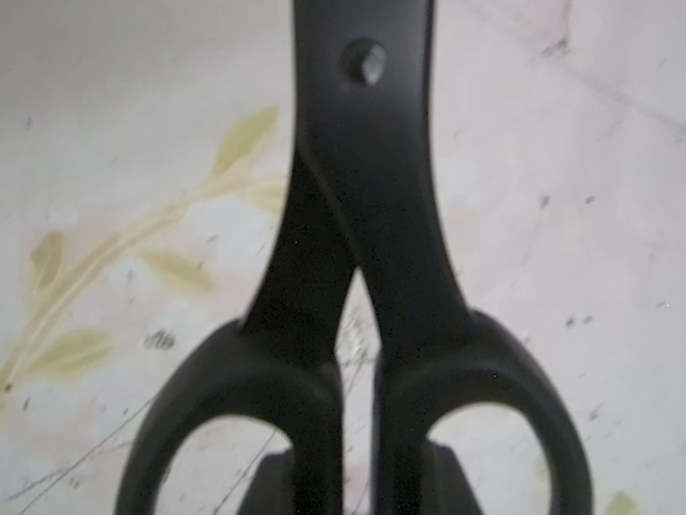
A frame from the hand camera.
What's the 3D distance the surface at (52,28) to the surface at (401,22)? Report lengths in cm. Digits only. 16.2
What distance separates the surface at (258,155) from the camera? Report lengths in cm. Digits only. 20.2
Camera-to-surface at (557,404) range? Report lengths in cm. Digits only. 9.0
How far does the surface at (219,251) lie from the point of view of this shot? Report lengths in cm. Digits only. 20.8
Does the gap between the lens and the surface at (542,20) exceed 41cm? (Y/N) N
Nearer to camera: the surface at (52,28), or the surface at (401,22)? surface at (401,22)
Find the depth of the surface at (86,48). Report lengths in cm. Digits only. 19.0
